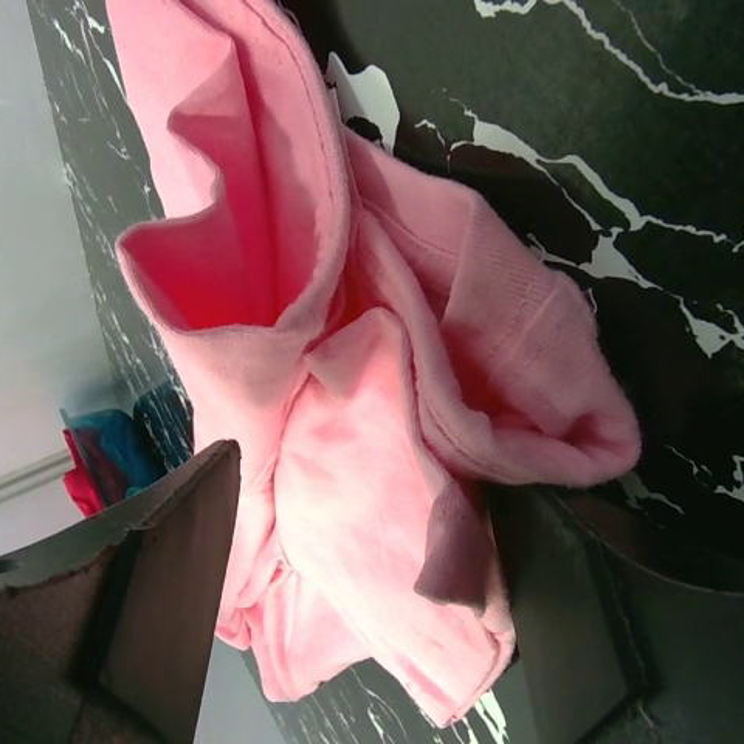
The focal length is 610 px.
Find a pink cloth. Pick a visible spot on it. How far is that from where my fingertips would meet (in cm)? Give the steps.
Where the fingertips would meet: pixel (361, 458), depth: about 14.9 cm
Pink cloth: pixel (357, 326), depth: about 14.0 cm
Ahead = object depth - fingertip depth = 14.0 - 14.9 = -0.9 cm
Right of the fingertips: about -0.1 cm
Down from the fingertips: about -3.1 cm
Total distance = sqrt(ahead^2 + right^2 + down^2) = sqrt((-0.9)^2 + (-0.1)^2 + (-3.1)^2) = 3.2 cm
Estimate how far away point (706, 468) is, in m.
0.103
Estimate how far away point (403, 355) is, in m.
0.126
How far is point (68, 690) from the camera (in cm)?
6.6
